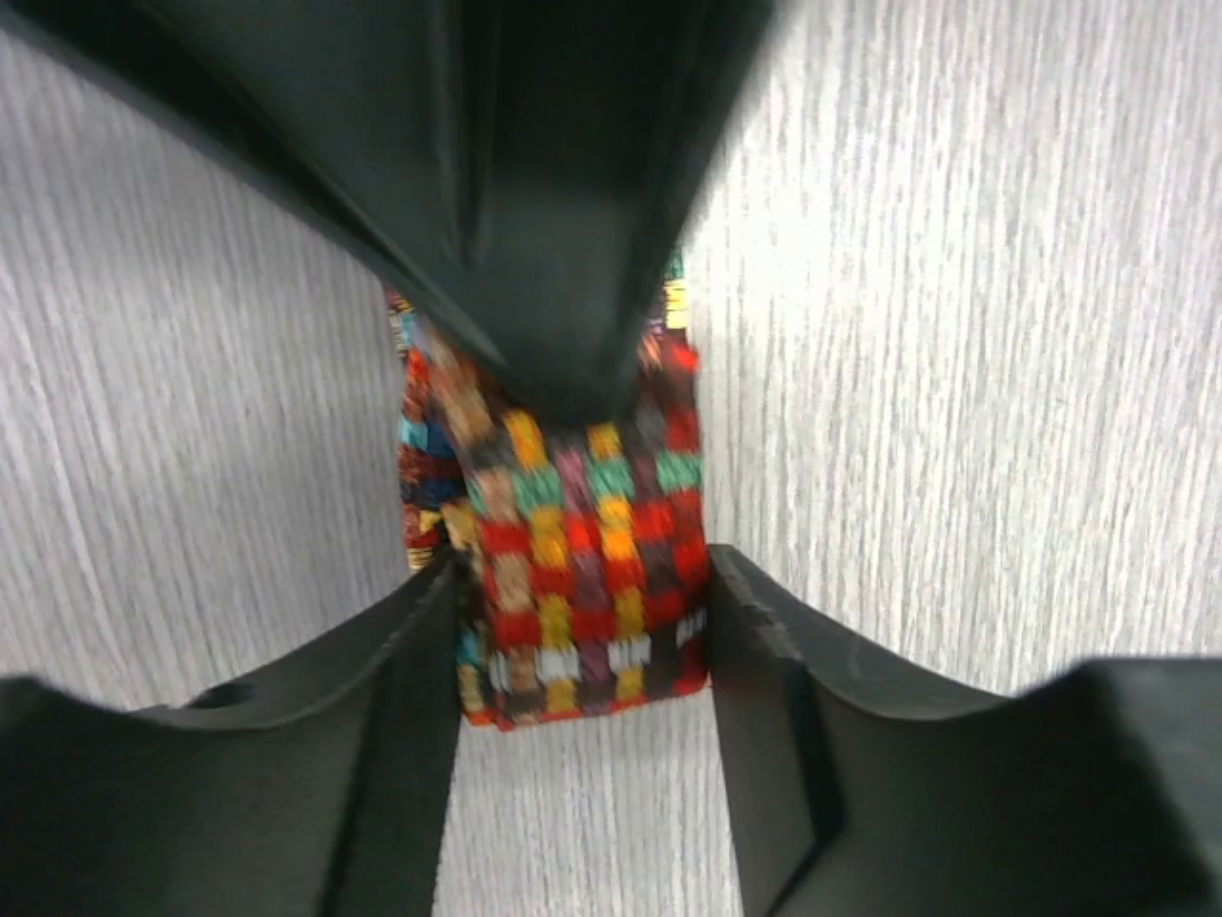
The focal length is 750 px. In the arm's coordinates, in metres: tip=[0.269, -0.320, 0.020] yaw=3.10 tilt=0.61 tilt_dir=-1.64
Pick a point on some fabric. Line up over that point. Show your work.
Fabric: pixel (575, 526)
Spot straight below the gripper: (596, 554)
Gap right in the picture ~ -0.004 m
Gap up in the picture ~ 0.016 m
Picture right, in the arm's axes = (cos(yaw), sin(yaw)) = (cos(3.10), sin(3.10)) = (-0.999, 0.042)
Picture up, in the arm's axes = (-sin(yaw), cos(yaw)) = (-0.042, -0.999)
Move = gap right * picture right + gap up * picture up = -0.004 * (-0.999, 0.042) + 0.016 * (-0.042, -0.999) = (0.003, -0.016) m
Target = tip + move = (0.269, -0.320) + (0.003, -0.016) = (0.272, -0.336) m
Length of the move = sqrt(0.003**2 + (-0.016)**2) = 0.016 m
Lined up before moving (within 0.02 m)? 0.016 < 0.02, so yes
